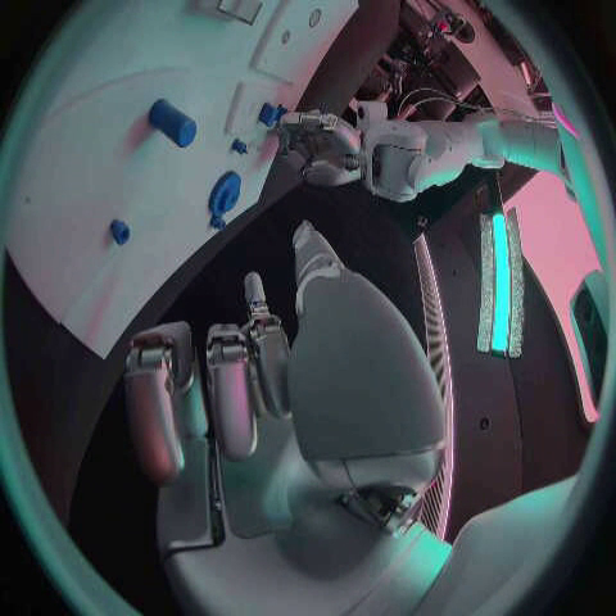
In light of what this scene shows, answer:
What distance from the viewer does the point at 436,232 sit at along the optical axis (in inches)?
78.75

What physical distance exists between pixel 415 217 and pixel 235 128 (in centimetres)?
278.7

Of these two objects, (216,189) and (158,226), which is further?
(216,189)

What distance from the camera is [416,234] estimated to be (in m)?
2.173

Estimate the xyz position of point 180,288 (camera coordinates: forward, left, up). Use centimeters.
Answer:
(29.0, 24.2, 3.1)

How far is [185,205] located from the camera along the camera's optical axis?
16.8cm

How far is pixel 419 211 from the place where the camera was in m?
2.089

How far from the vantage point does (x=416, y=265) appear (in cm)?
204.8

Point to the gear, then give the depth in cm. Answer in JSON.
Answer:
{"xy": [225, 195], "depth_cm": 21.9}

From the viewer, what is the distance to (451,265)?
156.5cm

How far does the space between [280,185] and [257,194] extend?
0.159 meters

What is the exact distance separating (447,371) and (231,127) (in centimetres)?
172.1

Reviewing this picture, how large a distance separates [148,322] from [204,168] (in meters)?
0.218

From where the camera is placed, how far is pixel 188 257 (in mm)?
241

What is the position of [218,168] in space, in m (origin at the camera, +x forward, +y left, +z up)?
(0.184, 0.111, 0.147)

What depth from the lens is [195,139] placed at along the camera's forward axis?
11.6cm

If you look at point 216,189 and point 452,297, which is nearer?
point 216,189
